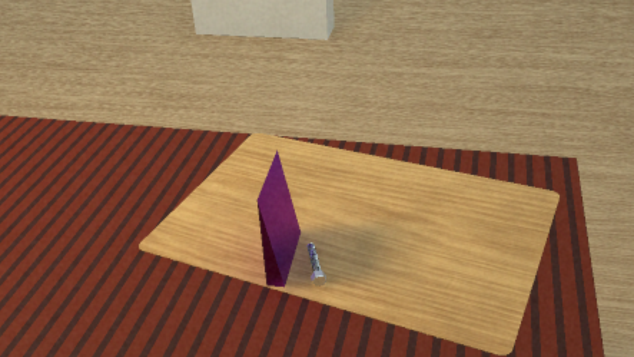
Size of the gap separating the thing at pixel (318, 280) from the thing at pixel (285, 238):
1.9 cm
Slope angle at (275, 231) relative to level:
80°
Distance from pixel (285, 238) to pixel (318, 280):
7.9 cm
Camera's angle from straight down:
56°
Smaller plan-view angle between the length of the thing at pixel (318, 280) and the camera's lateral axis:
81°
